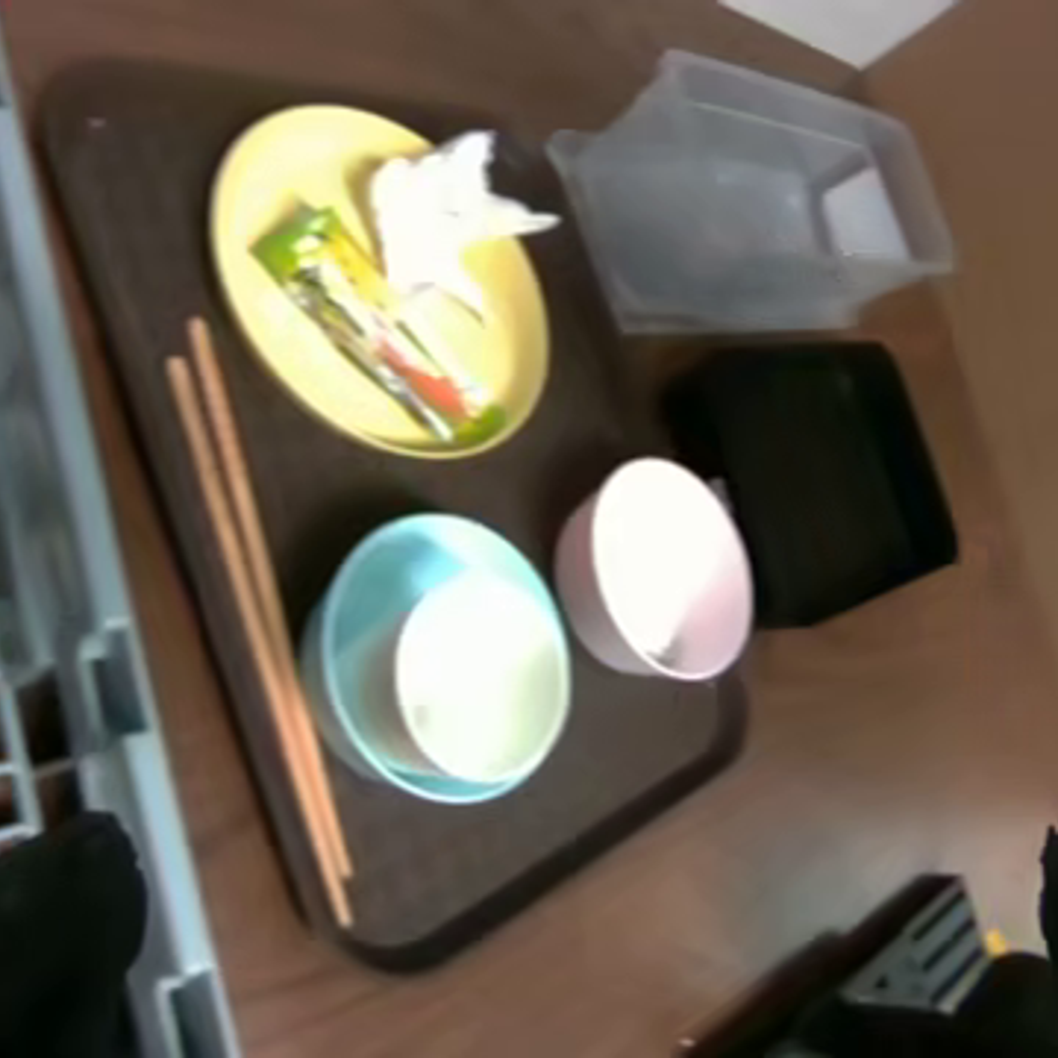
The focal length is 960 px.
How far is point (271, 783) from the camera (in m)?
0.37
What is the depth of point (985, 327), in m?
0.96
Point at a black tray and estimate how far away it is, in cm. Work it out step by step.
Location: (827, 486)
Endpoints: (757, 344), (872, 598)
Apparent span = sqrt((872 - 757)**2 + (598 - 344)**2) = 279 px
True span ~ 20.8 cm
Distance = focal length * true span / apparent span = 960 * 20.8 / 279 = 71.6 cm
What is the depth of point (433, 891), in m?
0.41
